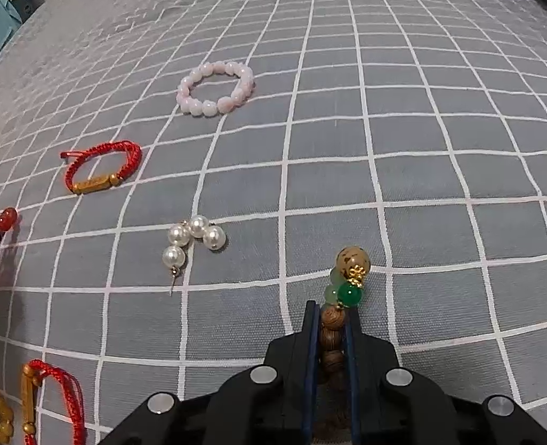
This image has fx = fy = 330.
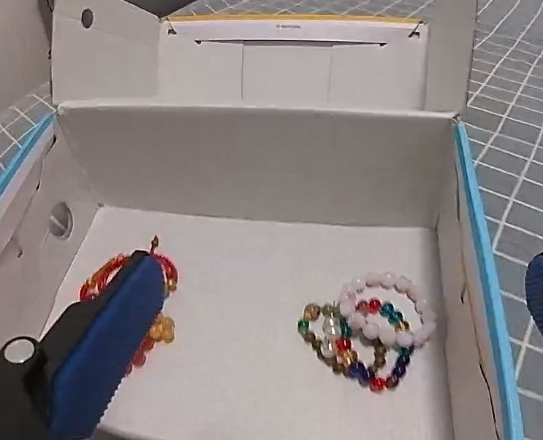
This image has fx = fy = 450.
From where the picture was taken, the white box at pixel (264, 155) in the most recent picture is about 351mm away.
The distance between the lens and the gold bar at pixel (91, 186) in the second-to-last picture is 207mm.
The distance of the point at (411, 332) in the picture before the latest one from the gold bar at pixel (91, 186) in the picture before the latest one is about 217mm.
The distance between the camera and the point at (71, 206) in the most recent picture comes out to 396mm.
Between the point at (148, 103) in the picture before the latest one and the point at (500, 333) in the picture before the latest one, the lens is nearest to the point at (500, 333) in the picture before the latest one.
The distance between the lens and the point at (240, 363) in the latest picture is 320mm.
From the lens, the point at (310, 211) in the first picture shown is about 168mm away.
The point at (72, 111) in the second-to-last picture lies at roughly 306mm from the camera.
